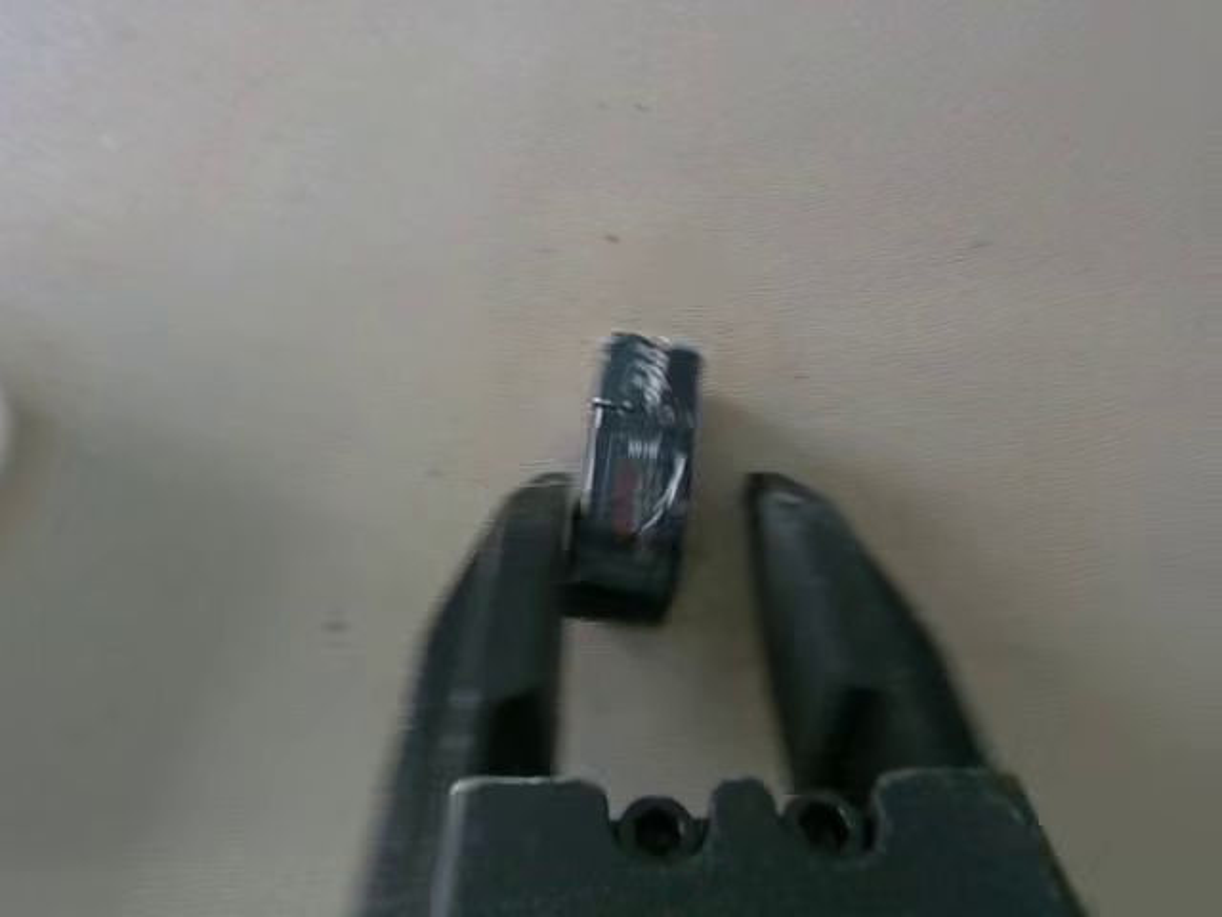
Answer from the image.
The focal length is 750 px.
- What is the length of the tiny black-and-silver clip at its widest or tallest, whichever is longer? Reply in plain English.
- I make the tiny black-and-silver clip about 1.6 in.
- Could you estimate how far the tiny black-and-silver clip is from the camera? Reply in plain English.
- Maybe 4.2 in.
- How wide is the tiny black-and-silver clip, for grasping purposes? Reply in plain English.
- Just about 0.6 in.
